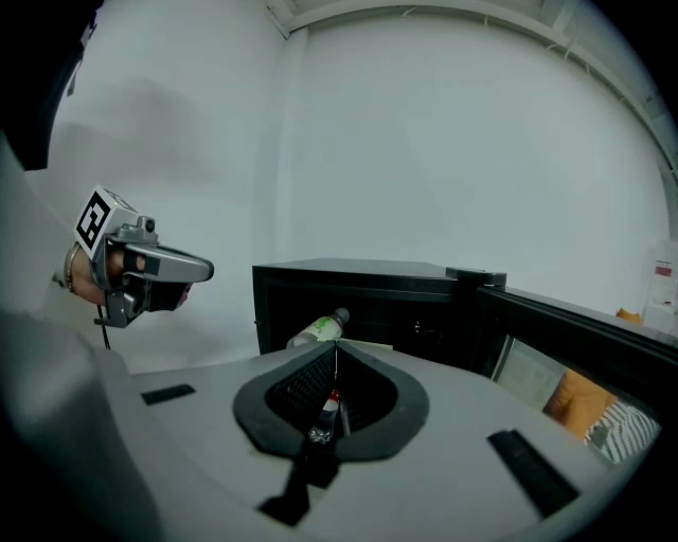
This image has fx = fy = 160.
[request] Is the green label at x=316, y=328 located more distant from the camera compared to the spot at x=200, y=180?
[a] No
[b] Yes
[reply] [a] No
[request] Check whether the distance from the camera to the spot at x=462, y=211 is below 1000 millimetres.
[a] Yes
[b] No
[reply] [a] Yes
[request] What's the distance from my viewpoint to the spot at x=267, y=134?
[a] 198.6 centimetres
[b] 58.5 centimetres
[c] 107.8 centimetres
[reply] [b] 58.5 centimetres
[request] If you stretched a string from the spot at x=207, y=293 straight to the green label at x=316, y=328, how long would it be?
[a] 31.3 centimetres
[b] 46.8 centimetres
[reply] [b] 46.8 centimetres
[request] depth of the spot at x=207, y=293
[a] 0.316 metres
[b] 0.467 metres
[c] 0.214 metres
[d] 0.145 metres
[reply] [b] 0.467 metres
